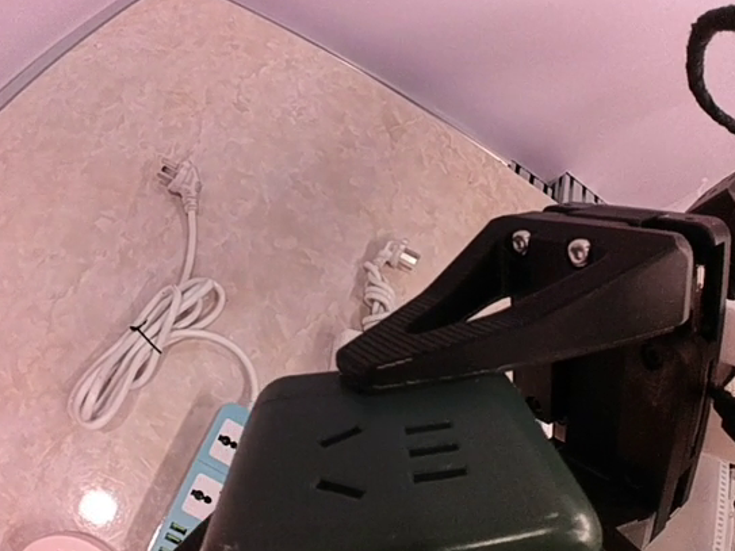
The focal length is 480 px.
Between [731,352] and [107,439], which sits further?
[107,439]

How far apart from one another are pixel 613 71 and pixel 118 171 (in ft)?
2.14

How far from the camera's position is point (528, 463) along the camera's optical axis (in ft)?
0.23

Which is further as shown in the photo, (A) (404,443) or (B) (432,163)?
(B) (432,163)

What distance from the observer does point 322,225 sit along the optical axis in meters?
0.51

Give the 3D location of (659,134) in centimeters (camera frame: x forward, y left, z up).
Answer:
(62.8, -45.2, 22.4)

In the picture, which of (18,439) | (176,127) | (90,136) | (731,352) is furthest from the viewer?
(176,127)

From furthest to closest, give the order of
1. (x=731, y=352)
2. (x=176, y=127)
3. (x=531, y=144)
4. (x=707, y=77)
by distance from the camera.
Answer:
(x=531, y=144) > (x=707, y=77) > (x=176, y=127) > (x=731, y=352)

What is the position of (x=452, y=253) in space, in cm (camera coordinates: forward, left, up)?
(57.3, -10.3, 2.6)

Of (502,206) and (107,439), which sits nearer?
(107,439)

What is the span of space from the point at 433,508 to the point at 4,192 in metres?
0.50

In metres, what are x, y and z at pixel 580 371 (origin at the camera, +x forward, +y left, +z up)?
(0.136, -0.066, -0.030)

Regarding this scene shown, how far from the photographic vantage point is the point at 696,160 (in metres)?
0.63

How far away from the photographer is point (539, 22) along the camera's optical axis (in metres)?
0.57

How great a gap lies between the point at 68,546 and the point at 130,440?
106mm

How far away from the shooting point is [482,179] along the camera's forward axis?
656 mm

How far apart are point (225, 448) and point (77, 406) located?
13.1 cm

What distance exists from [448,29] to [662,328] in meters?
0.66

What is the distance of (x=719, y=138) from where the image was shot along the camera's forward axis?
1.913ft

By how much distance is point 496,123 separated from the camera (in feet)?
2.41

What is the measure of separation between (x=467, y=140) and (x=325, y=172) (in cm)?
25.6

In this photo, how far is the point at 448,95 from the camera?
724 mm

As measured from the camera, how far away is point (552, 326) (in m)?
0.09
